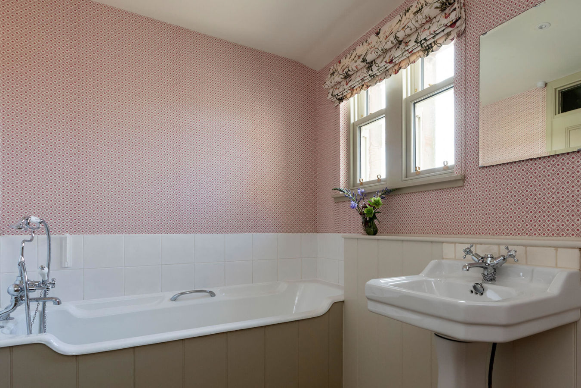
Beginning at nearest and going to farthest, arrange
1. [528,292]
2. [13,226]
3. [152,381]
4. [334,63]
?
[528,292], [152,381], [13,226], [334,63]

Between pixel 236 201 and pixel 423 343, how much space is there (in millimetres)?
1727

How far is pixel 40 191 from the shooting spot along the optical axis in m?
2.23

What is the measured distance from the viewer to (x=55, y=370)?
60.6 inches

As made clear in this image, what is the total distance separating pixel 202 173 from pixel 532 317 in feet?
7.45

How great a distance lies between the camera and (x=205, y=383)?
5.89 ft

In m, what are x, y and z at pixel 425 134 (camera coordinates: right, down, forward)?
(0.87, -0.38, 2.28)

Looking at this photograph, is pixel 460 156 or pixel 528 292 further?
pixel 460 156

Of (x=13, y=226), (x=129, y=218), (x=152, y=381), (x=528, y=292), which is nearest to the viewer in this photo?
(x=528, y=292)

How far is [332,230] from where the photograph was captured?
3059mm

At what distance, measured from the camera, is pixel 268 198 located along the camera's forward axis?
10.0ft

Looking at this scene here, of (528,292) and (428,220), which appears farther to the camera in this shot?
(428,220)

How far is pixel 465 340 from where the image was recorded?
3.37 feet

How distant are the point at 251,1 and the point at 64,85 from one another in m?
1.36

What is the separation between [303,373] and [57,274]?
5.39 ft

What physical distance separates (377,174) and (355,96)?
2.41 feet

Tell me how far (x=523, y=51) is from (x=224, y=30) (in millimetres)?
2058

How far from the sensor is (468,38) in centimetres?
187

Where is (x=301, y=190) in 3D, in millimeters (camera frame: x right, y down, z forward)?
(104, -29, 3229)

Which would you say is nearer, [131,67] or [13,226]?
[13,226]

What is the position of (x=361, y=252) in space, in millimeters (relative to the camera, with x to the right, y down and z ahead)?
(435, 356, 2172)

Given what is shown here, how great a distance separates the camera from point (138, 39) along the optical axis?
258 cm

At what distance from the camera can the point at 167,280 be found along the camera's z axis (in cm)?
256
